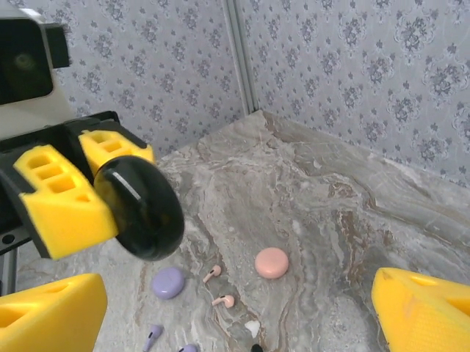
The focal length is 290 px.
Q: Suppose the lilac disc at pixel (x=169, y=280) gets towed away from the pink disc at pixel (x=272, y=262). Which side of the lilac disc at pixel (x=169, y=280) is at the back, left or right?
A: right
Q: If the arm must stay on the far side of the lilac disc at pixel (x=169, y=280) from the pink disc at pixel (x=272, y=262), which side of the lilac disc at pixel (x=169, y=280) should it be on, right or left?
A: left
